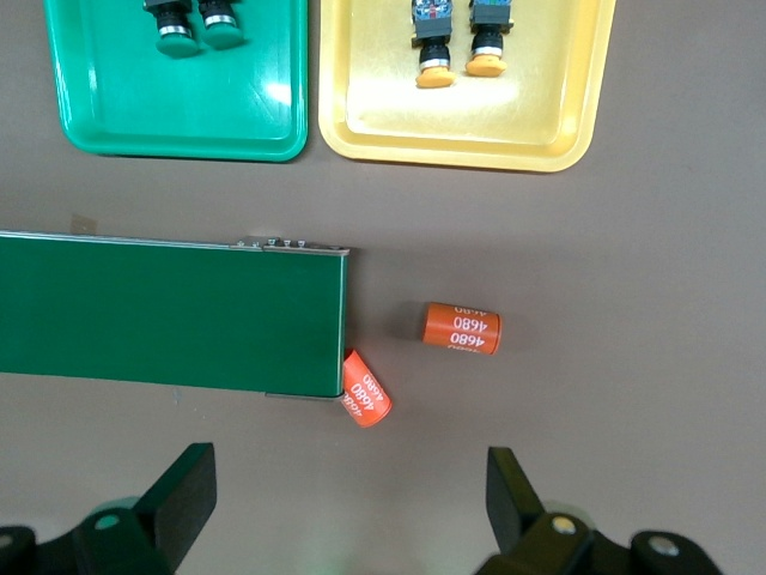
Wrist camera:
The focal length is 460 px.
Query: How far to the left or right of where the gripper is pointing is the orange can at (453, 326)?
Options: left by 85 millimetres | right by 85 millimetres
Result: right by 85 millimetres
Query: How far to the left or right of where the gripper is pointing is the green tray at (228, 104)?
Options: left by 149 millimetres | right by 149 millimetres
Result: left by 149 millimetres
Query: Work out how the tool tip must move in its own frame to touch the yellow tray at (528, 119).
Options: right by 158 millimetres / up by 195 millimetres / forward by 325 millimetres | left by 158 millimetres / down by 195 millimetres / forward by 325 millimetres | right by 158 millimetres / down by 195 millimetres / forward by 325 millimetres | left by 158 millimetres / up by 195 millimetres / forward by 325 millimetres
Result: right by 158 millimetres / up by 195 millimetres / forward by 325 millimetres
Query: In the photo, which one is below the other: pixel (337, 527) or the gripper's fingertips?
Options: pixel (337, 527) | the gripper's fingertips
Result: pixel (337, 527)
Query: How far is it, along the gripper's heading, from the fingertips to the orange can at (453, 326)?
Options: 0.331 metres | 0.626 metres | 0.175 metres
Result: 0.331 metres
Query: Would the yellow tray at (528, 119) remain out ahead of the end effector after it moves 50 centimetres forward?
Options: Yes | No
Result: No
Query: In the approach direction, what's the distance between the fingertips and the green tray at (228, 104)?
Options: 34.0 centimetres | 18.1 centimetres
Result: 34.0 centimetres
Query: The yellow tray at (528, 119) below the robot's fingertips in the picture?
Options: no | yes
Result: no
